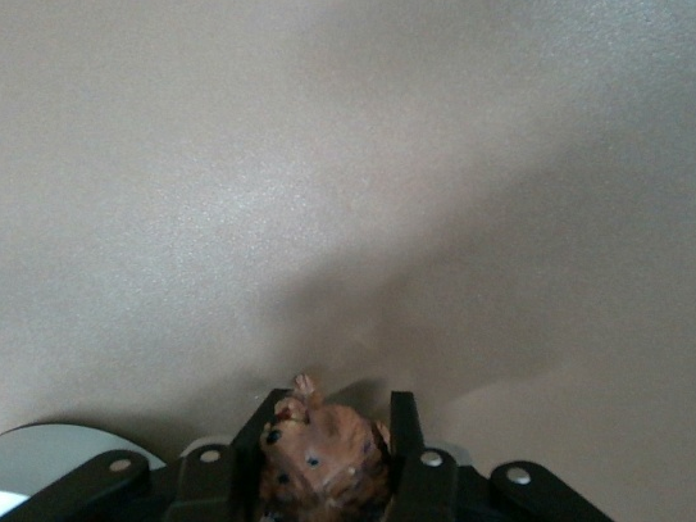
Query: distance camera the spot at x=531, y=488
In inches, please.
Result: Somewhere near 4.1 inches.
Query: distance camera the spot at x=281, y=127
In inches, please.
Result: Somewhere near 6.3 inches.
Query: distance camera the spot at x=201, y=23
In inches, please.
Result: Somewhere near 6.1 inches.
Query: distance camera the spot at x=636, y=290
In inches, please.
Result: Somewhere near 6.3 inches.
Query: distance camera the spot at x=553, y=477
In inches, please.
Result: Somewhere near 4.3 inches.
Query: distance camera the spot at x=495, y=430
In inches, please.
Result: Somewhere near 7.0 inches.
